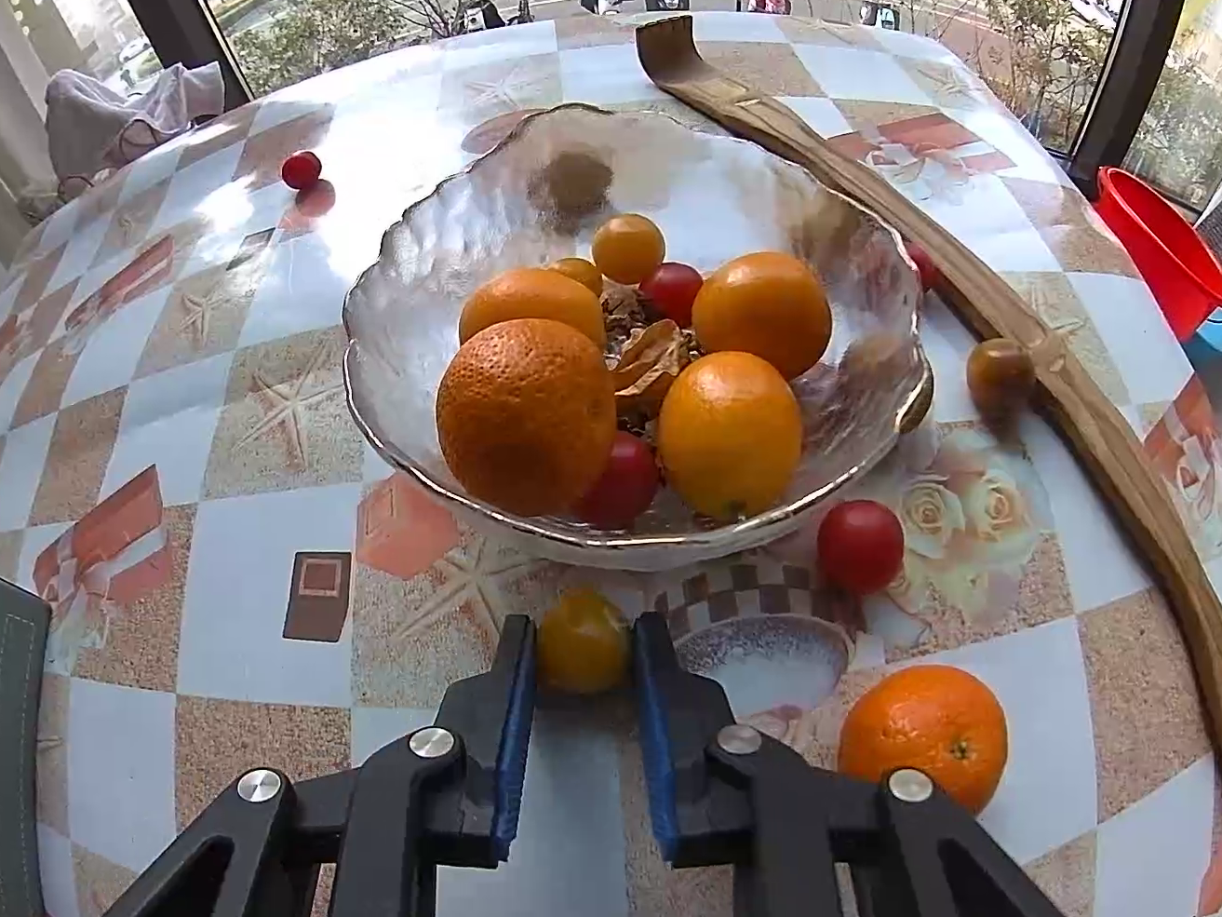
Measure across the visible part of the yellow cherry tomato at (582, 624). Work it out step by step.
Actual span ~ 2.3 cm
Endpoints: (581, 587), (586, 694)
Span in pixels = sqrt((586 - 581)**2 + (694 - 587)**2) = 107 px
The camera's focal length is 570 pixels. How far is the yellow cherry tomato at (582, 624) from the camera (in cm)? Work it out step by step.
Depth = focal length * actual span / span in pixels = 570 * 2.3 / 107 = 12.3 cm
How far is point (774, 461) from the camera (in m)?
0.111
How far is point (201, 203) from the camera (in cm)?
25.0
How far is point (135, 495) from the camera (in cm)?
16.8
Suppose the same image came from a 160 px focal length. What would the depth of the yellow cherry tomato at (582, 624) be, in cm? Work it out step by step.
Depth = focal length * actual span / span in pixels = 160 * 2.3 / 107 = 3.4 cm
